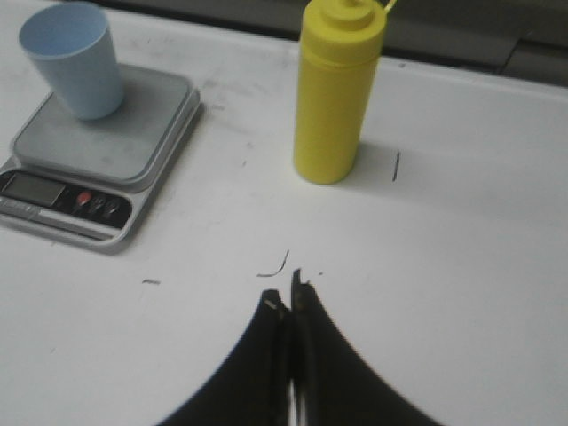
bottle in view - YES
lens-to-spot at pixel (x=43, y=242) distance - 0.400 m
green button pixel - no green button in this image
